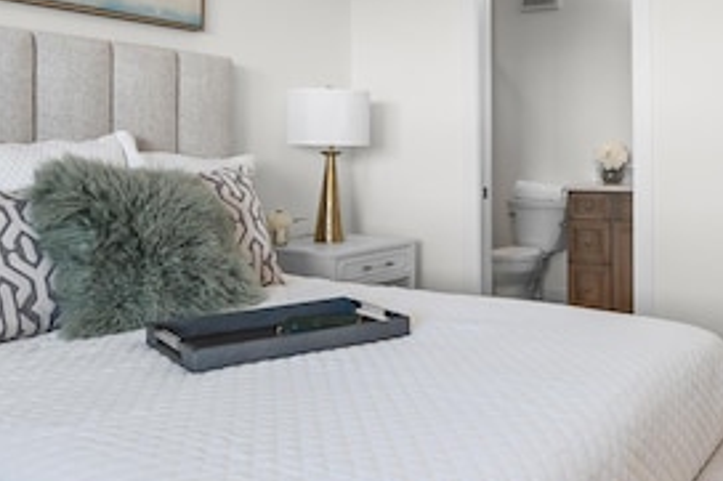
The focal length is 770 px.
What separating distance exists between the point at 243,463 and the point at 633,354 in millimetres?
869

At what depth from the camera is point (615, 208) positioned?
14.0 feet

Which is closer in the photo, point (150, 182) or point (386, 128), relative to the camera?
point (150, 182)

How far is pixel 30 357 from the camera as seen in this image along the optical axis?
5.79 ft

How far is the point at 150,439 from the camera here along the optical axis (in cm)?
126

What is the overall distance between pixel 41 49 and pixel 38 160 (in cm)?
48

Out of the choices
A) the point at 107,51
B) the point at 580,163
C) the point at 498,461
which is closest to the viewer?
the point at 498,461

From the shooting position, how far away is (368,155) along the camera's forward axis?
3940 millimetres

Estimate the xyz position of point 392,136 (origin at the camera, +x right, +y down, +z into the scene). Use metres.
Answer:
(0.17, -0.53, 3.84)

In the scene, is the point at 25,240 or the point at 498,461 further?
the point at 25,240

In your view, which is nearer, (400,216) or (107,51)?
(107,51)

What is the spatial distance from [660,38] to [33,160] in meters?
2.28

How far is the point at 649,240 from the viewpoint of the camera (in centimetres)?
305

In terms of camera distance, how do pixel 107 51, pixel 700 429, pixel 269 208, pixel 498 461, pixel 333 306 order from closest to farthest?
pixel 498 461 → pixel 700 429 → pixel 333 306 → pixel 107 51 → pixel 269 208

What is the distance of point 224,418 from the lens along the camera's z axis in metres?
1.33

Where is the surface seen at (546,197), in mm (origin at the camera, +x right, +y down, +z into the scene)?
(1199, -281, 4846)

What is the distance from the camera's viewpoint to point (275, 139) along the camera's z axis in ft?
11.6

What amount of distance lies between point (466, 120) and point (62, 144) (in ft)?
5.89

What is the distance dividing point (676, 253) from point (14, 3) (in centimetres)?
253

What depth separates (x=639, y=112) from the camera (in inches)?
119

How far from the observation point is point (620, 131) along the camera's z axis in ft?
16.0

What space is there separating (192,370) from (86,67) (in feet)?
4.82

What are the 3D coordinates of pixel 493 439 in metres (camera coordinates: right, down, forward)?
(0.20, 0.29, 1.18)
